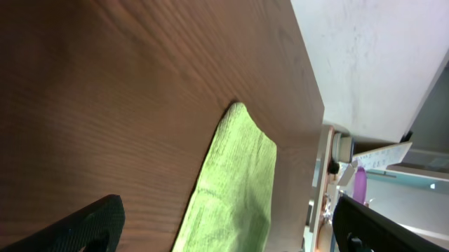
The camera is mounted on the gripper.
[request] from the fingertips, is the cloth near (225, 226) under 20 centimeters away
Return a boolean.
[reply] false
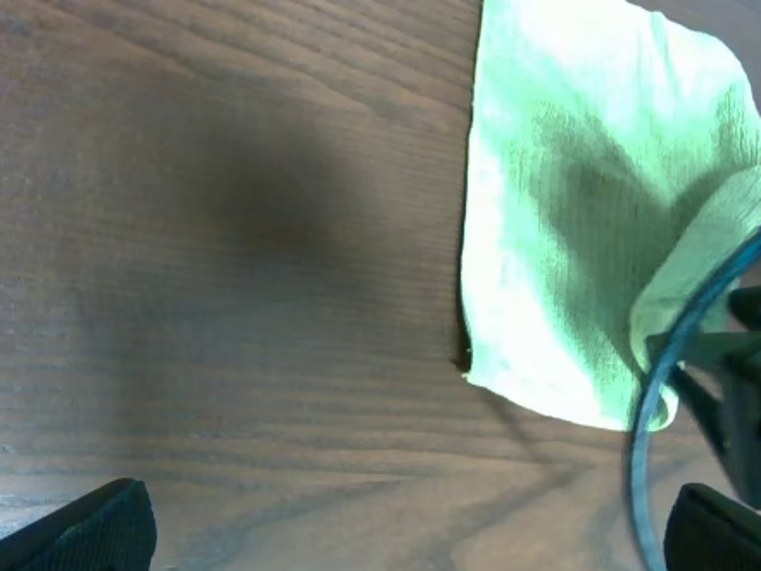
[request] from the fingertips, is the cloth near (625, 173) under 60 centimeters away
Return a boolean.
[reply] true
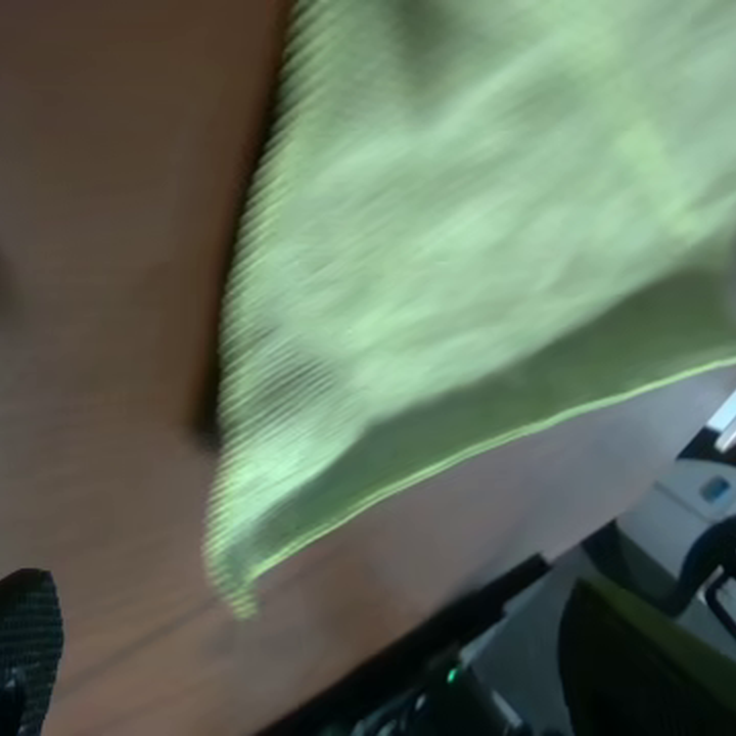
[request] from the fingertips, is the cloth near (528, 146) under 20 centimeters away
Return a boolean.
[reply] true
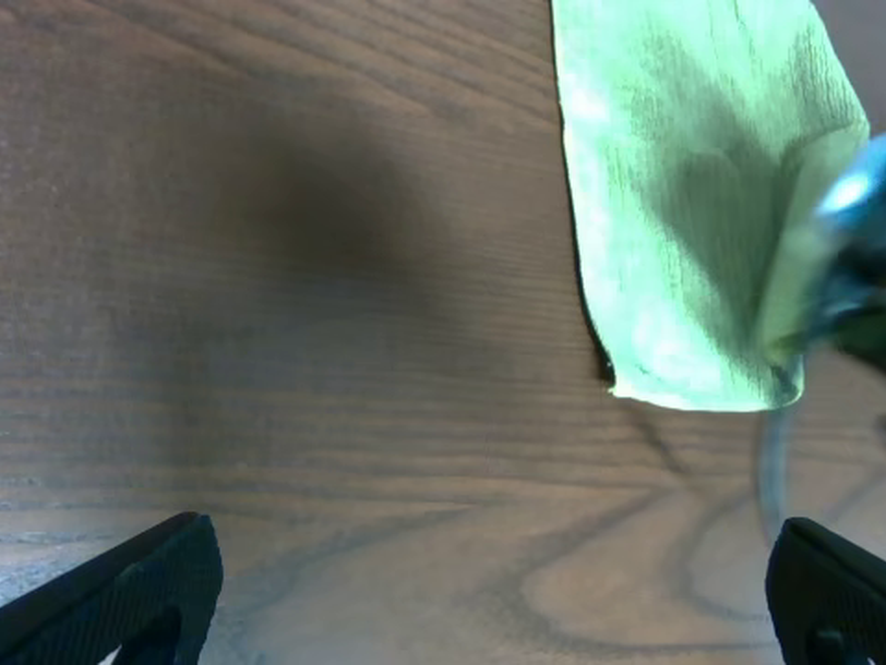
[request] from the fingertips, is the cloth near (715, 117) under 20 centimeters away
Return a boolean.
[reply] false
